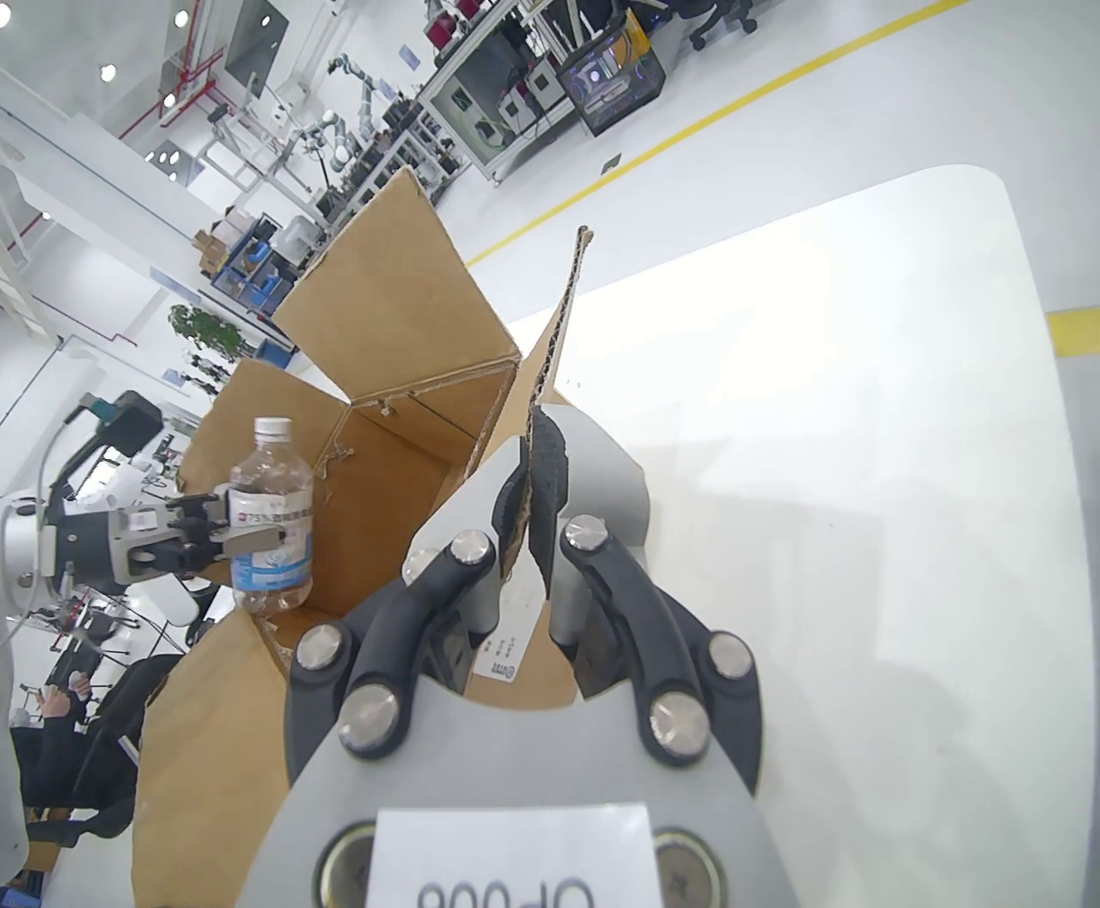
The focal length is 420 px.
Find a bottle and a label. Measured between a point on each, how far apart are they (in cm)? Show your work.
Bottle: at (272, 481), depth ≈ 37.3 cm
Label: at (277, 568), depth ≈ 37.2 cm
Difference across the image ≈ 8.0 cm
Depth difference = 37.3 - 37.2 = 0.1 cm
Distance = √(difference across the image² + depth difference²) = √(8.0² + 0.1²) = 8.0 cm
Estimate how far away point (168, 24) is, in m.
4.633
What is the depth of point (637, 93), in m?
2.225
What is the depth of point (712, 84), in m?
1.822
